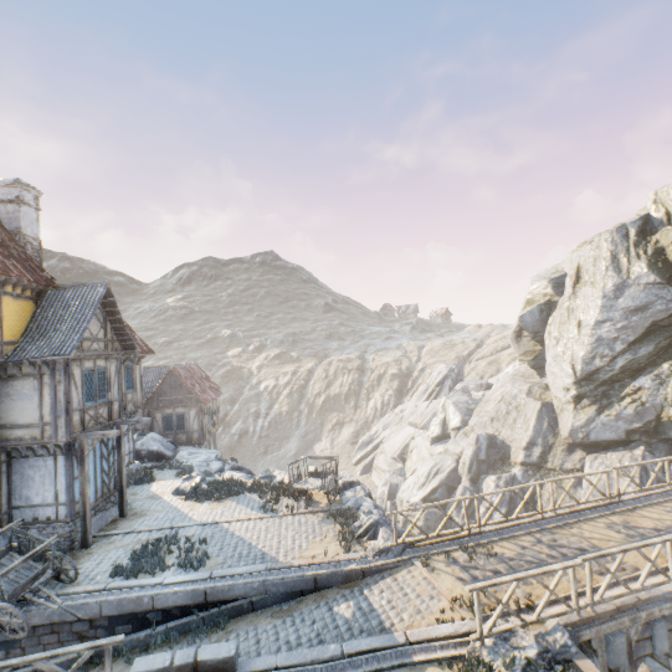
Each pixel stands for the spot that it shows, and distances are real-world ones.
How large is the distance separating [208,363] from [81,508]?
63823mm

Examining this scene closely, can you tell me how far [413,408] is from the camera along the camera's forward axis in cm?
4956

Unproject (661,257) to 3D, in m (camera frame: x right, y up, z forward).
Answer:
(19.24, 4.64, 23.79)

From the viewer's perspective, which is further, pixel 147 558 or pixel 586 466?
pixel 586 466

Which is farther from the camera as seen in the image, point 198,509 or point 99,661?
point 198,509

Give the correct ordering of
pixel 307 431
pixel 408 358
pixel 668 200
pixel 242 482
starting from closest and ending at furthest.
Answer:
pixel 242 482
pixel 668 200
pixel 307 431
pixel 408 358

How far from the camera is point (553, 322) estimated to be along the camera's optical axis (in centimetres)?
3255

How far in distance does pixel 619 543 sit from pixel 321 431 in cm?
4526

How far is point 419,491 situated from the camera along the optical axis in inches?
1364

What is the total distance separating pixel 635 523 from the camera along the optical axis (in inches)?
533

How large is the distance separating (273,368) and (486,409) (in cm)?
4605

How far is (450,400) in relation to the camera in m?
41.5

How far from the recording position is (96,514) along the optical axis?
1591cm

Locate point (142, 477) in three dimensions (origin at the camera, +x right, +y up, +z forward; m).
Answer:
(-10.73, -7.83, 22.04)

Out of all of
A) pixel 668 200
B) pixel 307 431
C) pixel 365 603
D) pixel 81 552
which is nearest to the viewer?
pixel 365 603

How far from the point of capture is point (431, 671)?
27.2ft

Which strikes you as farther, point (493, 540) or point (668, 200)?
point (668, 200)

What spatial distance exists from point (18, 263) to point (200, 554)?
12651 mm

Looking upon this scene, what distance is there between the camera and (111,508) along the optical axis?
17.0 meters

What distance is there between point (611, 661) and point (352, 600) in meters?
6.07

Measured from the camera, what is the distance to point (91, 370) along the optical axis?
624 inches

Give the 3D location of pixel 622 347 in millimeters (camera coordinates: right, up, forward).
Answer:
(17358, -672, 24490)

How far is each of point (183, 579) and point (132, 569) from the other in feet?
6.32
